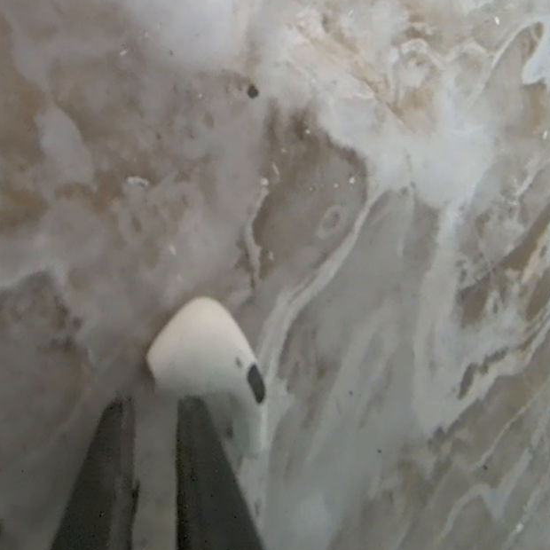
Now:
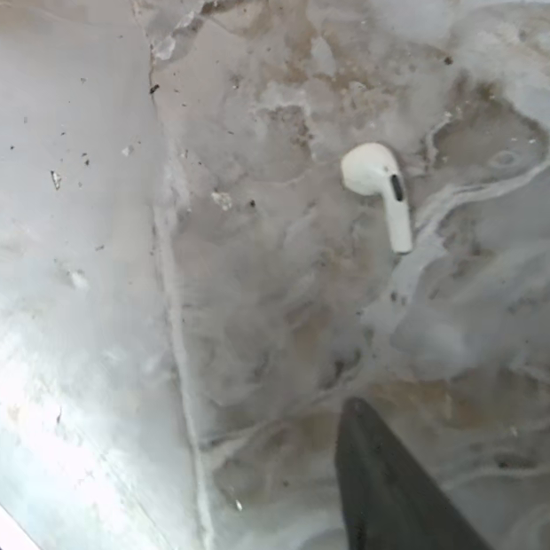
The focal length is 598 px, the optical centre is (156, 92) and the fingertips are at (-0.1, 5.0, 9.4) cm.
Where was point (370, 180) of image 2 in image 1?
[215, 379]
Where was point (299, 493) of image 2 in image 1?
out of view
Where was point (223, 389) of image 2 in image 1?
out of view
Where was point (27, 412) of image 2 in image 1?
out of view
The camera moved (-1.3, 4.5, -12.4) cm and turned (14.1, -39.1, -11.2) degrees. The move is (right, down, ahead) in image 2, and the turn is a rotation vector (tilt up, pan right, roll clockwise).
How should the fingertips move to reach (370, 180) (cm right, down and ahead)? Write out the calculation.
Match in image 1: (215, 379)
Lens distortion: small
Corrected for the turn = (215, 379) rotated by (-14.1, 39.1, 11.2) degrees = (695, 833)
Disparity in y = 833 − 180 = 653 px
Pixels from centre = 833 − 92 = 741 px
Depth = (focal length × move down − pixels from centre × move ahead) / disparity = (598 × 4.5 − 741 × (-12.4)) / 653 = (2691 − (-9188.4)) / 653 = 11879.4 / 653 = 18.2 cm
Right of the camera ≈ 6.5 cm
Down from the camera ≈ 2.5 cm
From the fingertips = (right, down, depth) − fingertips = (6.5, 2.5, 18.2) − (-0.1, 5.0, 9.4) = (6.6, -2.5, 8.8) cm
Between the fingers? no
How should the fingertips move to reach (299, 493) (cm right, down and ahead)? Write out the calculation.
Match in image 1: out of view, so can't triangulate
Depth ≈ 17.6 cm
Right of the camera ≈ 4.2 cm
Down from the camera ≈ 11.1 cm
From the fingertips = (right, down, depth) − fingertips = (4.2, 11.1, 17.6) − (-0.1, 5.0, 9.4) = (4.3, 6.1, 8.2) cm
Between the fingers? no
